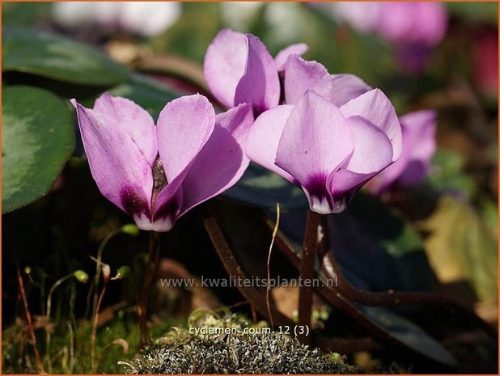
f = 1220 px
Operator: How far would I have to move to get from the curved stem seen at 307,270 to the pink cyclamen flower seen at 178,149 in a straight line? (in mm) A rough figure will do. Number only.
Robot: 28
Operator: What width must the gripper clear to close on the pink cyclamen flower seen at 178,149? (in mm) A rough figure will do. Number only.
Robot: 22
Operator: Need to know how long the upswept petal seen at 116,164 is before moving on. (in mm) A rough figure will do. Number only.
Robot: 20
